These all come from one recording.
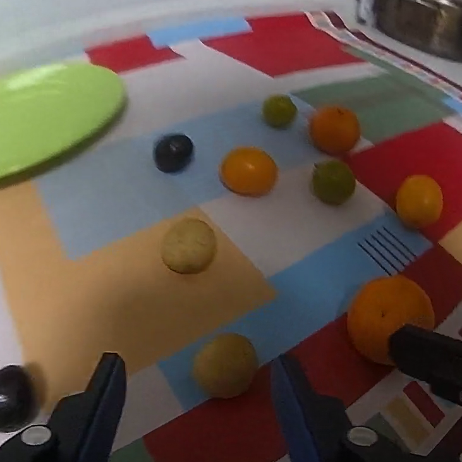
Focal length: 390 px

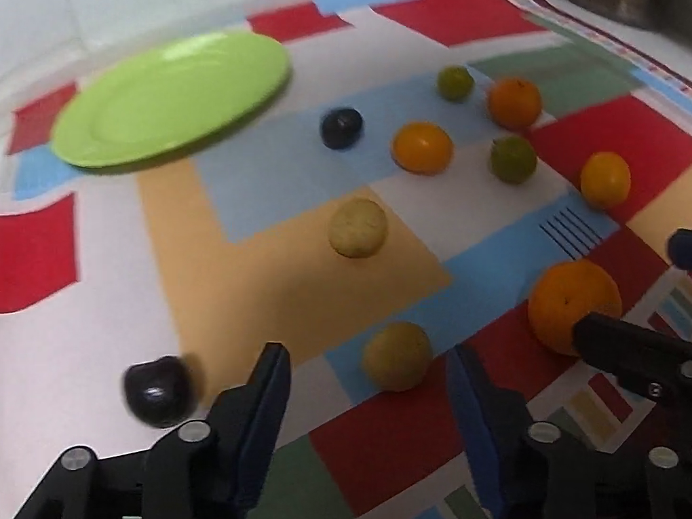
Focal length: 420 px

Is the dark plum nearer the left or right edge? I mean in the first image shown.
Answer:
Left.
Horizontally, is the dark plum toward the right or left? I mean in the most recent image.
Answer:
Left.
